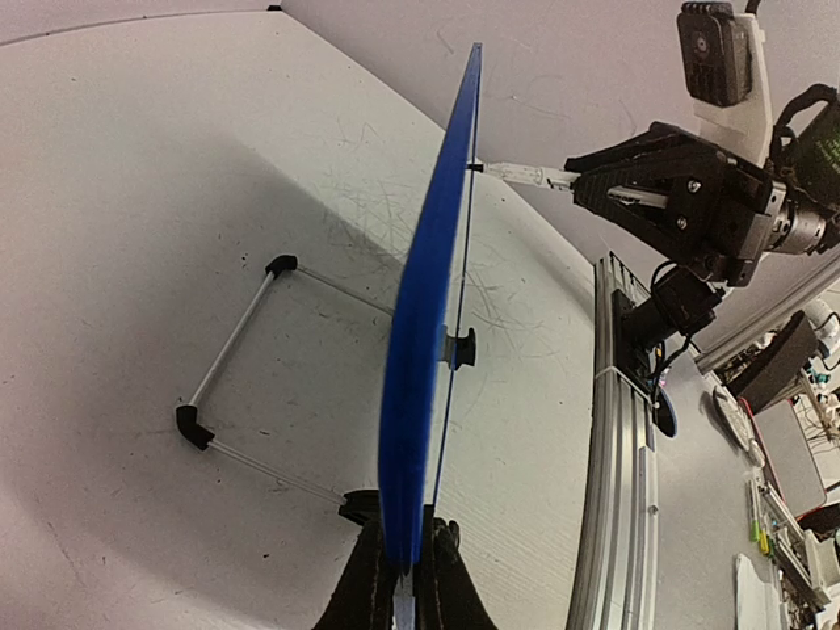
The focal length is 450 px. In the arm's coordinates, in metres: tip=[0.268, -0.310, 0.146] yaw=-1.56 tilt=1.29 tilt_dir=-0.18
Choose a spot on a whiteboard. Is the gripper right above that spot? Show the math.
Whiteboard: pixel (427, 330)
Where the gripper would land: (251, 589)
Offset right in the image: about -0.033 m, after correcting for the viewing angle (in raw pixels, the point is right of the landing spot)
Offset up in the image: about 0.005 m
Image right, in the arm's axes = (cos(yaw), sin(yaw)) = (cos(-1.56), sin(-1.56)) = (0.011, -1.000)
Image up, in the arm's axes = (-sin(yaw), cos(yaw)) = (1.000, 0.011)
Move = offset right * image right + offset up * image up = -0.033 * (0.011, -1.000) + 0.005 * (1.000, 0.011) = (0.005, 0.033) m
New position = tip + move = (0.268, -0.310) + (0.005, 0.033) = (0.273, -0.277) m
Length of the move = sqrt(0.005^2 + 0.033^2) = 0.033 m
Lined up (within 0.02 m)? 0.033 >= 0.02, so no
